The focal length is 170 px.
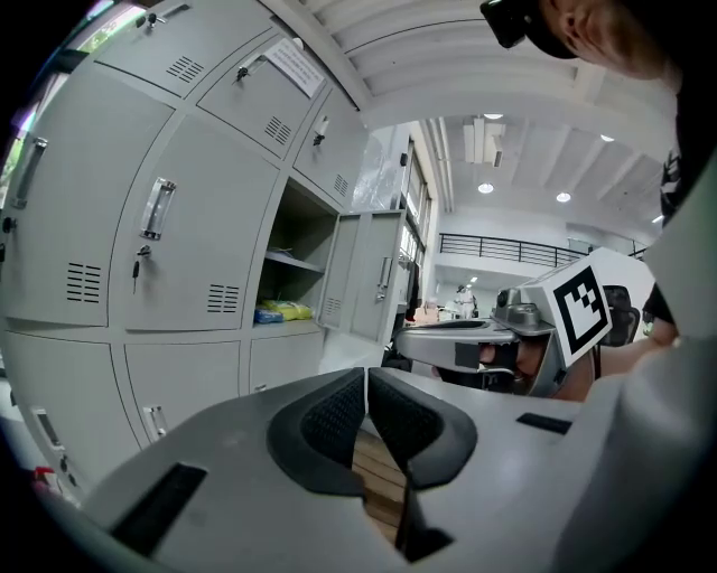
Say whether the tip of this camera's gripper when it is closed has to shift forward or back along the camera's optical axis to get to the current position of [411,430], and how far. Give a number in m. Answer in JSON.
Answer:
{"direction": "back", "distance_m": 0.048}

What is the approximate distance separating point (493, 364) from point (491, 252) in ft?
24.429

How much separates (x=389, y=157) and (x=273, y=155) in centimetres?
210.1

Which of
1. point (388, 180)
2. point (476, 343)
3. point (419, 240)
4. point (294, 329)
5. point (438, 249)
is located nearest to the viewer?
point (476, 343)

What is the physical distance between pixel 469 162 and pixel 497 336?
256.84 inches

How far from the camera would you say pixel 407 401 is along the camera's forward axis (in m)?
0.066

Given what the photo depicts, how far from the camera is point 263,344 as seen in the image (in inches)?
16.36

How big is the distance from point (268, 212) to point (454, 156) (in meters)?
6.130

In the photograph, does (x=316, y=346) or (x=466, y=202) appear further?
(x=466, y=202)

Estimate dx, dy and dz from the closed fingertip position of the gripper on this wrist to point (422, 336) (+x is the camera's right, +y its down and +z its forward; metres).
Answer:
(0.043, -0.012, 0.022)

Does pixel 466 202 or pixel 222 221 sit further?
pixel 466 202

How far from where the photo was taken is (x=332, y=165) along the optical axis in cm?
51.7

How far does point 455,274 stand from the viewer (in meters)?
6.259

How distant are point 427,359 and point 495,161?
6.052m

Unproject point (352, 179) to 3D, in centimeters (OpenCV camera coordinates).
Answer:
(-3.7, -43.5, 62.3)

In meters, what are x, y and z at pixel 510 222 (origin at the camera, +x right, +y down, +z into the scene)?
(5.813, -2.504, 5.121)

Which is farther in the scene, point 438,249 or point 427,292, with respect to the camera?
point 438,249

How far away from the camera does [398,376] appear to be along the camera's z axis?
90 millimetres

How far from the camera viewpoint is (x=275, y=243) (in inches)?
30.47

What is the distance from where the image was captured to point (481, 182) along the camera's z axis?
4778 mm

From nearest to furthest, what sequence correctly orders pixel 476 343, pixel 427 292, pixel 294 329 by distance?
pixel 476 343
pixel 294 329
pixel 427 292

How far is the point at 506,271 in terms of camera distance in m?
5.210

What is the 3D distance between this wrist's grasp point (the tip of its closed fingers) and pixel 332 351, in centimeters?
60.9

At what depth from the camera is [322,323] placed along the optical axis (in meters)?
0.588

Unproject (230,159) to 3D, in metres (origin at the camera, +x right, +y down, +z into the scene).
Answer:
(-0.280, -0.271, 0.256)

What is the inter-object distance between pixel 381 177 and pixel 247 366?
1.090 metres

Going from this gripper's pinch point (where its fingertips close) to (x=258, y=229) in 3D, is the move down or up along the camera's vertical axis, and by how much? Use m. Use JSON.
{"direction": "up", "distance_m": 0.188}
